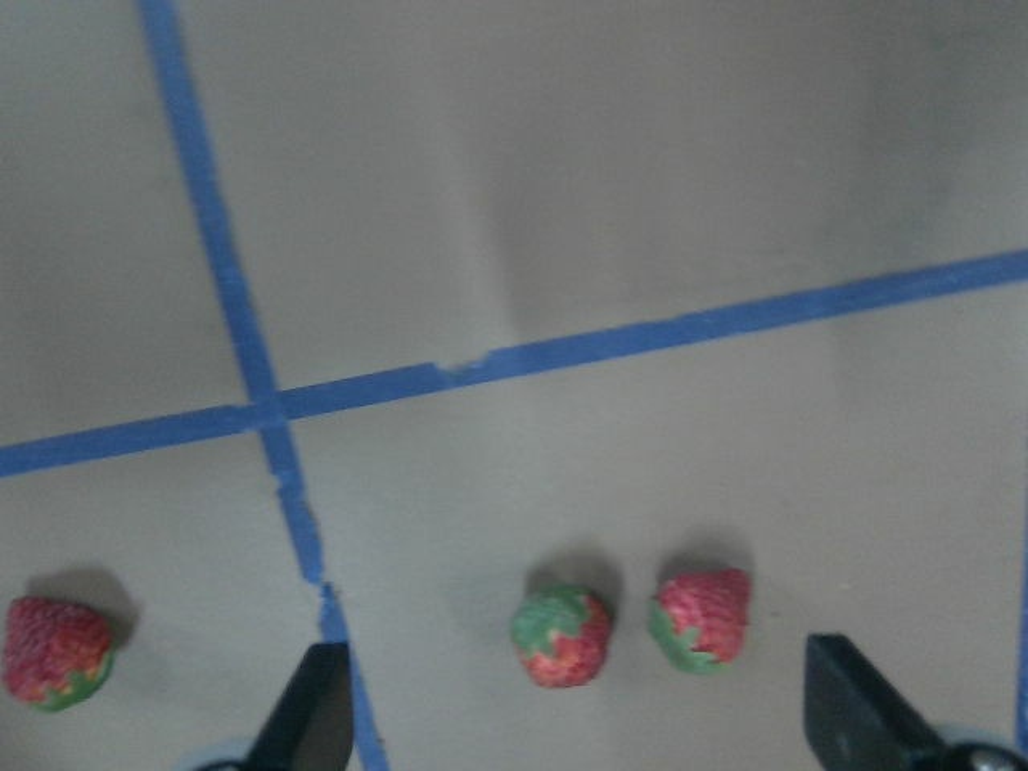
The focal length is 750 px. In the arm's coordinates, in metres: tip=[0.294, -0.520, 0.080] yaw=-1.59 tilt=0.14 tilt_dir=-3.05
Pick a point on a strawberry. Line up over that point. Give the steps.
Strawberry: at (58, 657)
Where the gripper would land: (551, 500)
Gap right in the image ≈ -0.155 m
Gap up in the image ≈ -0.039 m
Image right, in the arm's axes = (cos(yaw), sin(yaw)) = (cos(-1.59), sin(-1.59)) = (-0.019, -1.000)
Image up, in the arm's axes = (-sin(yaw), cos(yaw)) = (1.000, -0.019)
Move = gap right × image right + gap up × image up = -0.155 × (-0.019, -1.000) + (-0.039) × (1.000, -0.019) = (-0.036, 0.156) m
New position = tip + move = (0.294, -0.520) + (-0.036, 0.156) = (0.258, -0.364) m
Length of the move = √((-0.036)² + 0.156²) = 0.160 m
Already lined up (within 0.02 m)? 0.160 ≥ 0.02, so no
